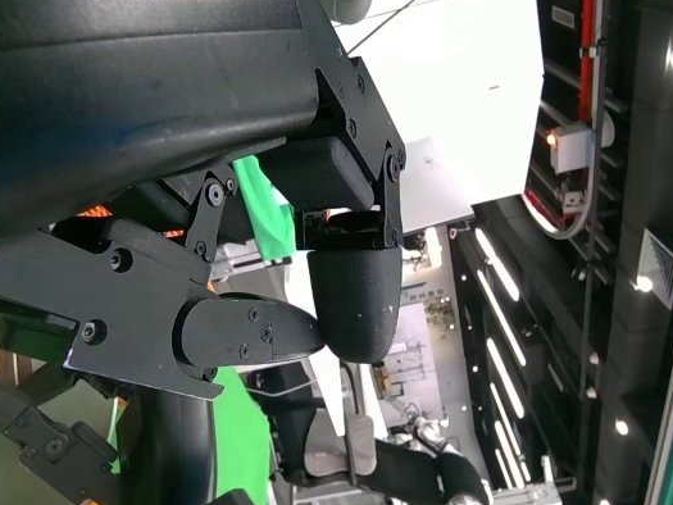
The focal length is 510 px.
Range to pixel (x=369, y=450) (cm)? Estimated at 195.4 cm.
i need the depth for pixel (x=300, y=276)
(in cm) About 133.0 cm.
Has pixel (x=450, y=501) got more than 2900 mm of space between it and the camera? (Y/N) N
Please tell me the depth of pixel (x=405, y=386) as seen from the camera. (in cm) 587.6 cm or so.
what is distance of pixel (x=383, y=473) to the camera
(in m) Approximately 2.048 m.
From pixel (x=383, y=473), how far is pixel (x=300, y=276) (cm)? Around 115.1 cm.
